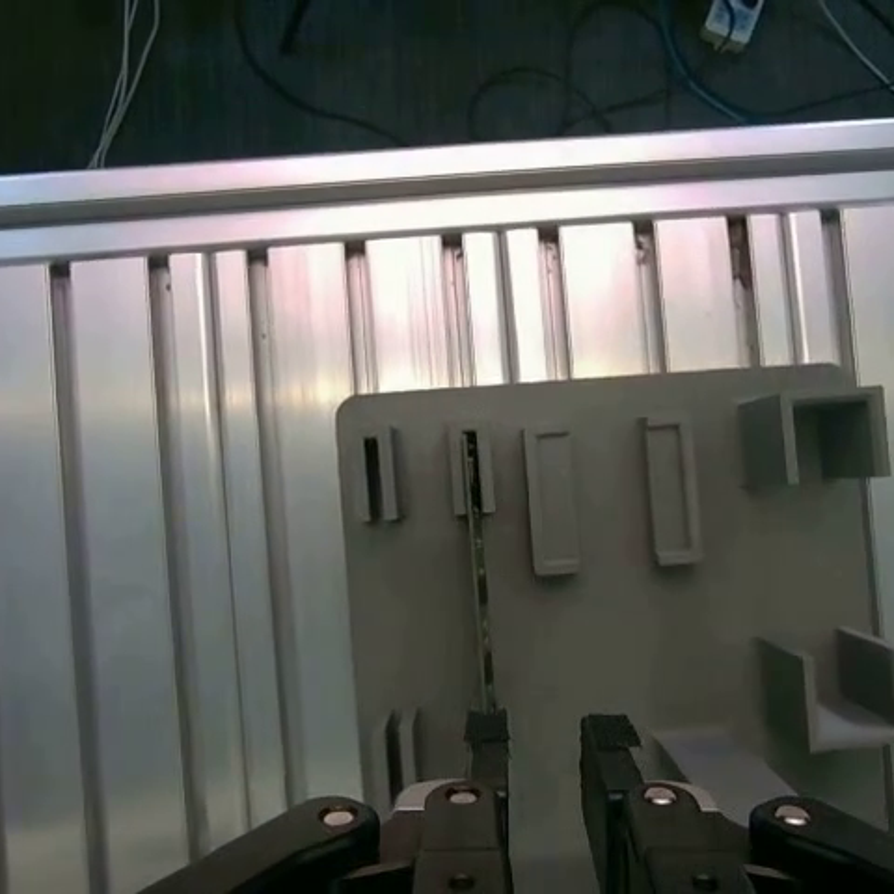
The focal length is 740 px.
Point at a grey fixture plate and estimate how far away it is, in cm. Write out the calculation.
Position in the image: (611, 652)
Endpoints: (354, 647), (872, 611)
Apparent size = sqrt((872 - 354)^2 + (647 - 611)^2) = 519 px
True size ≈ 20.7 cm
Depth = focal length * true size / apparent size = 740 * 20.7 / 519 = 29.5 cm
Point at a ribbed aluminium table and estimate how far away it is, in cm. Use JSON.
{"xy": [129, 561], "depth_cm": 29.2}
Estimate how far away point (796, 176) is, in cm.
31.2
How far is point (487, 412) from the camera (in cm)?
29.1
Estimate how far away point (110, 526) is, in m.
0.292
